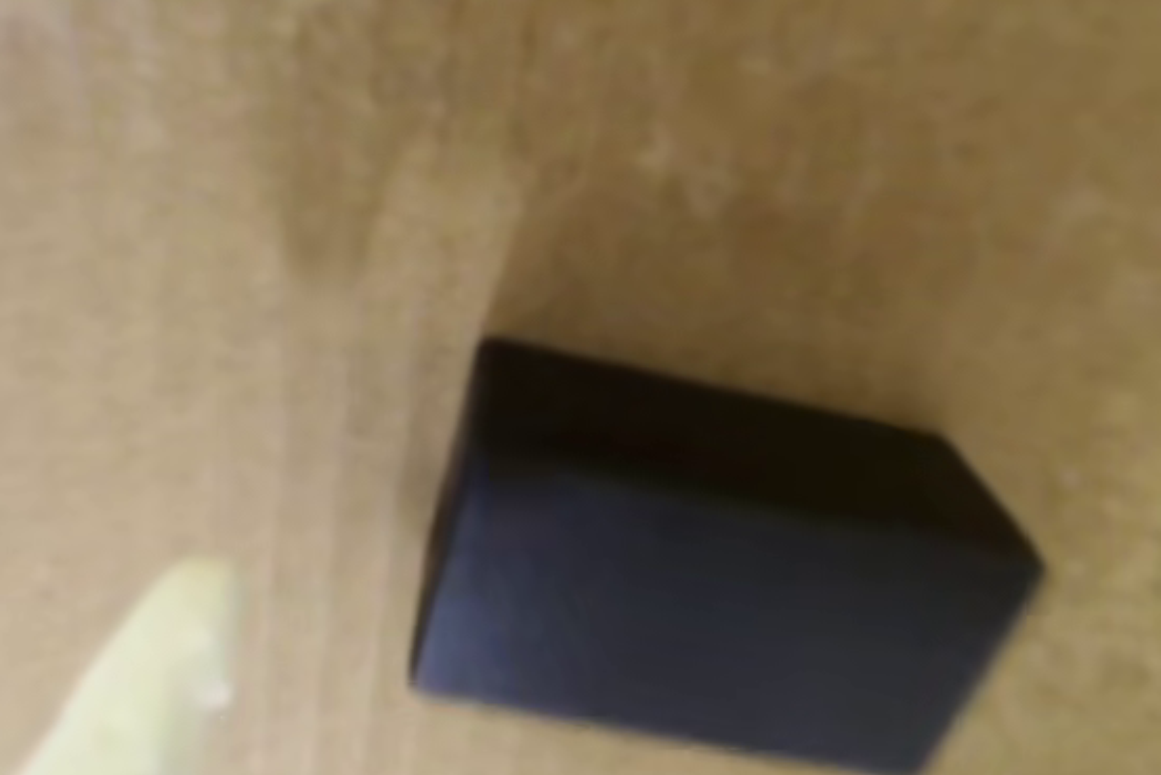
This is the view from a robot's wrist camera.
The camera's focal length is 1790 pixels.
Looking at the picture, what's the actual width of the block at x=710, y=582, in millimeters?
22
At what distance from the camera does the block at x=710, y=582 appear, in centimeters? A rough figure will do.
10
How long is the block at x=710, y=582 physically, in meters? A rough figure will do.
0.03
